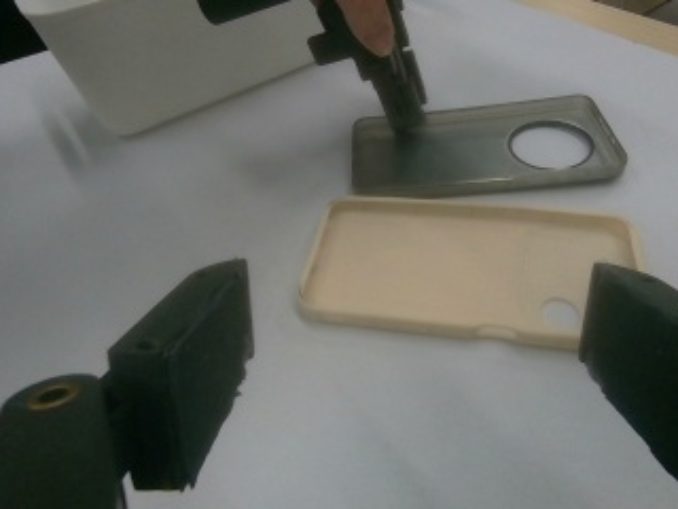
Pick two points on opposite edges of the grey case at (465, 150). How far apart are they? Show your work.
Actual size ≈ 17.1 cm
Endpoints: (352, 163), (613, 135)
Apparent size = √((613 − 352)² + (163 − 135)²) = 262 px
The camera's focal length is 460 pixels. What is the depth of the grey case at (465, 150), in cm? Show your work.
Depth = focal length × actual size ÷ apparent size = 460 × 17.1 ÷ 262 = 30.0 cm
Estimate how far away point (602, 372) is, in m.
0.092
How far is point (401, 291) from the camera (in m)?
0.234
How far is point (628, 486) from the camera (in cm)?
16.9
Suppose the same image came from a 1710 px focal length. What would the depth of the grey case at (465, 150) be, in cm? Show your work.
Depth = focal length × actual size ÷ apparent size = 1710 × 17.1 ÷ 262 = 111.6 cm
